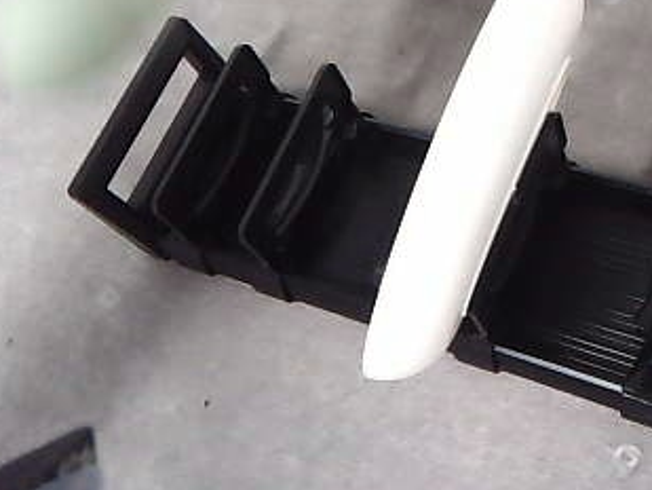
how far is pixel (309,104) from pixel (631,381) in real life
Measure in meters. Tell me briefly.
Answer: Pixel (631,381) and pixel (309,104) are 0.212 metres apart.
Point to a rack. (Use "not visible" if it's out of view.)
Answer: (363,220)
